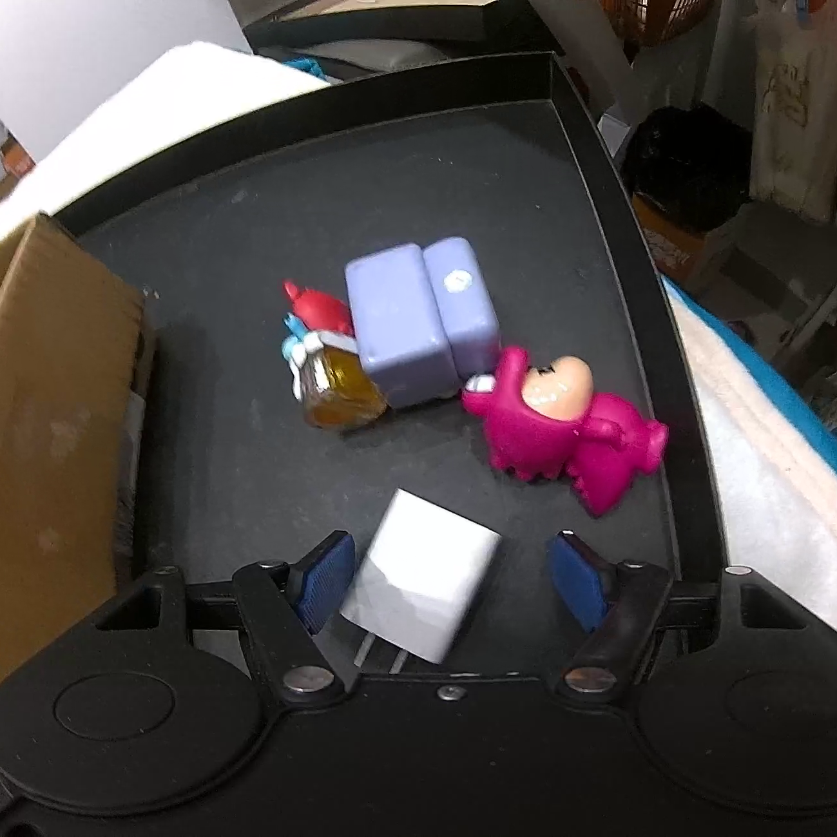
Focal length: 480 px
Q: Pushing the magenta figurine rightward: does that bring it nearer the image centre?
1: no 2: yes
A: 1
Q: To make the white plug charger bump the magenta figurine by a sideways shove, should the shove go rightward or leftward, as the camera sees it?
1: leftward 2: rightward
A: 2
